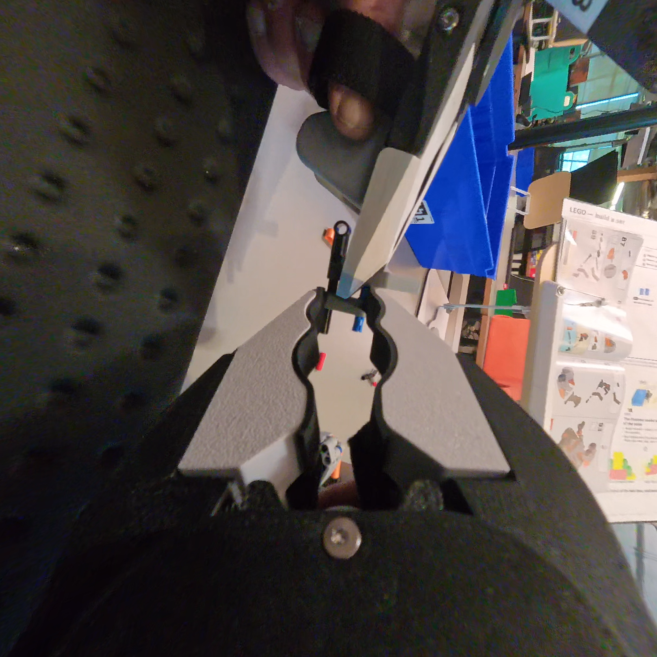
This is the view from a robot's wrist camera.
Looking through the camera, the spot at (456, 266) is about 42 cm away.
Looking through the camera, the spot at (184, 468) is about 7 cm away.
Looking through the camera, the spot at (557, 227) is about 332 cm away.
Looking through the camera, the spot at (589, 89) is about 444 cm away.
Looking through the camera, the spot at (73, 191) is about 11 cm away.
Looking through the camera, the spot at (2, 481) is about 11 cm away.
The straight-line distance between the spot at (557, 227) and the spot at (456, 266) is 386 cm.
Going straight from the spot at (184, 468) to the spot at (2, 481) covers 9 cm.
